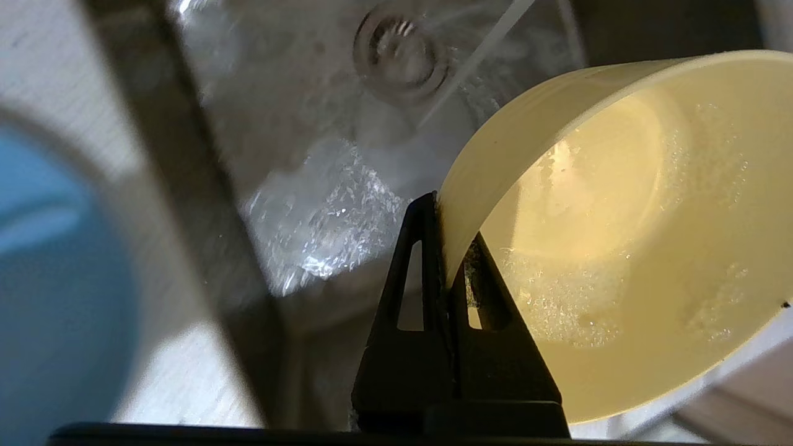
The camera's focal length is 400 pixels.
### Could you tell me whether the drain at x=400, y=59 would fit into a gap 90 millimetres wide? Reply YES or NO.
NO

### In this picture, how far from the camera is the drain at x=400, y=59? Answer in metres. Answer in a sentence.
The drain at x=400, y=59 appears at a camera distance of 0.477 metres.

